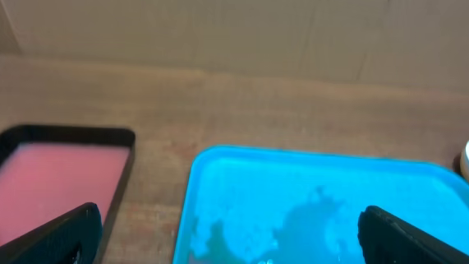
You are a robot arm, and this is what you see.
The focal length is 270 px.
Input: Which direction and how far sideways to align the fingertips with the teal tray seen at (276,201), in cm?
Output: right: 6.2cm
Input: gripper pushed 10cm where it points... still short of the teal tray seen at (276,201)? Return a boolean.
Output: true
